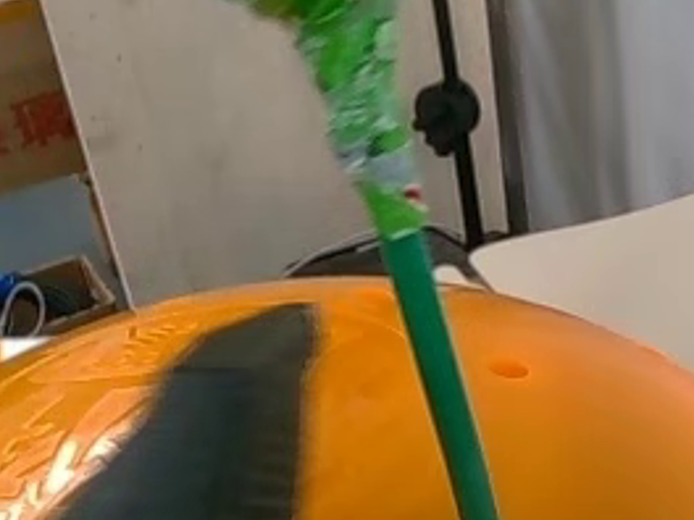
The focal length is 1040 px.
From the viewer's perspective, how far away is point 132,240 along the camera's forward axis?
103.0 cm

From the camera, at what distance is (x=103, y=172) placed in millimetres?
995

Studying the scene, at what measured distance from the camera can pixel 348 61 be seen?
0.306ft

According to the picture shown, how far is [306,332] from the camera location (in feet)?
0.309

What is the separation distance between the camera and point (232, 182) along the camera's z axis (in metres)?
1.049

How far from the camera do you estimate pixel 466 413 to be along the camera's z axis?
10.4 cm

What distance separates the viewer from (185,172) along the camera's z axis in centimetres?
102.6

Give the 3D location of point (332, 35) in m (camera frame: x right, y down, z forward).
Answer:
(-0.001, -0.020, 0.093)

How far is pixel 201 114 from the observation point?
1011 millimetres

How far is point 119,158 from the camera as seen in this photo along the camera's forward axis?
39.17 inches

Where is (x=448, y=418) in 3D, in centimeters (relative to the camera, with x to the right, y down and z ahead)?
(1.0, 1.6, 10.4)

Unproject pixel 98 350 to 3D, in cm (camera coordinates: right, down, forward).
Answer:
(-3.7, 1.4, 16.3)
